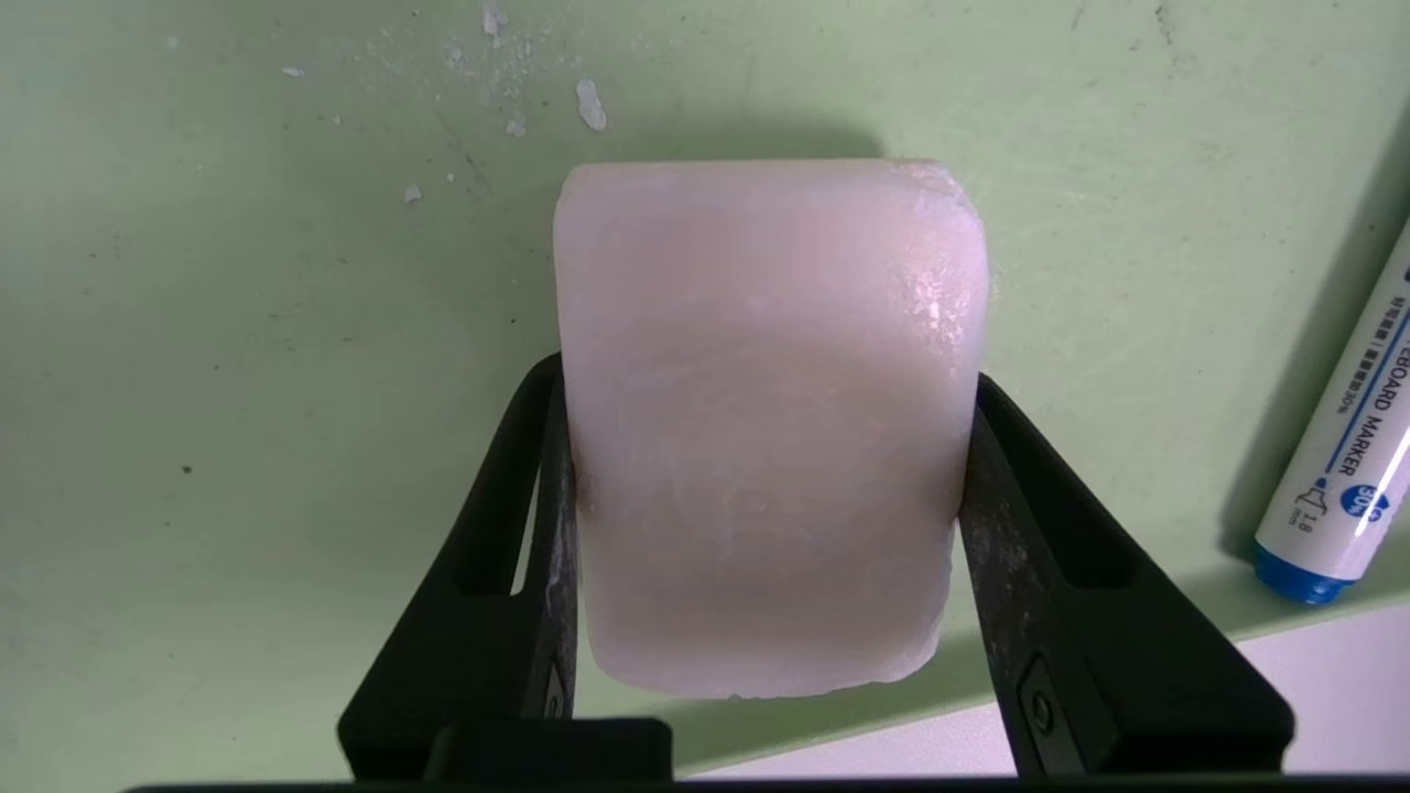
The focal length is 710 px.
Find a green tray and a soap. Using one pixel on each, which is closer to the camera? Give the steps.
Green tray: pixel (277, 328), depth ≈ 12.0 cm
Soap: pixel (776, 279), depth ≈ 10.0 cm
Compare the depths: 10.0 < 12.0
Closer: soap
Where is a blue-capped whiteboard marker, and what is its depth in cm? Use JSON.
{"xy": [1344, 482], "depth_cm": 12.4}
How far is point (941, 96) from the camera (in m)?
0.11
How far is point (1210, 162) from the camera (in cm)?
11.7
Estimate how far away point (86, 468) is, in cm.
12.8
